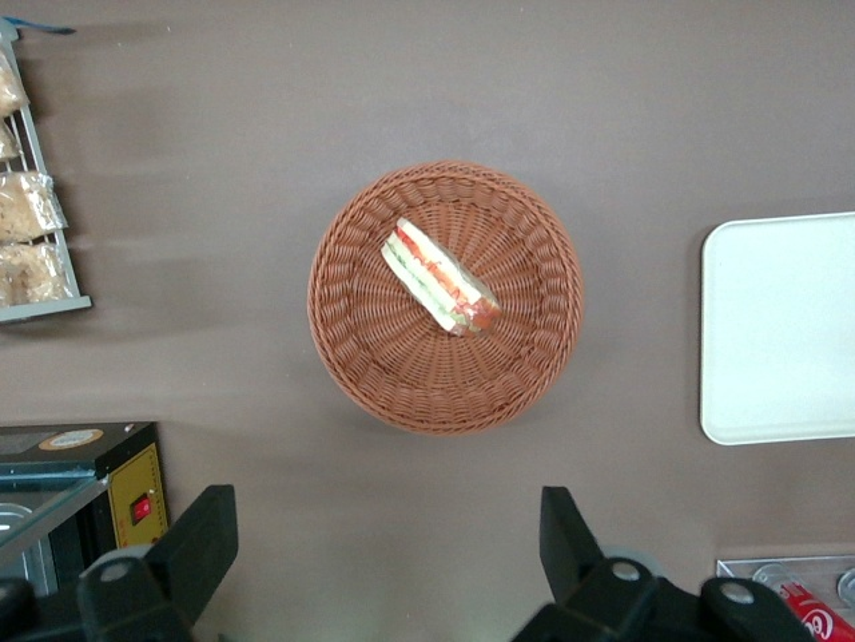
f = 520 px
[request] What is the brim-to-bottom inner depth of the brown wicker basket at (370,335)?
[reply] 5 centimeters
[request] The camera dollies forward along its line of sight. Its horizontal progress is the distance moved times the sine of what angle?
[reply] 9 degrees
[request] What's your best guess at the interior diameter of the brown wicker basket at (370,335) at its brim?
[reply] 27 centimeters
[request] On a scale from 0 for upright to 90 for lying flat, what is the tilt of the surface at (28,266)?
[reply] 78 degrees
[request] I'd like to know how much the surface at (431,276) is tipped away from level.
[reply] 42 degrees
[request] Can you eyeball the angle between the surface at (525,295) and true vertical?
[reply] 83 degrees
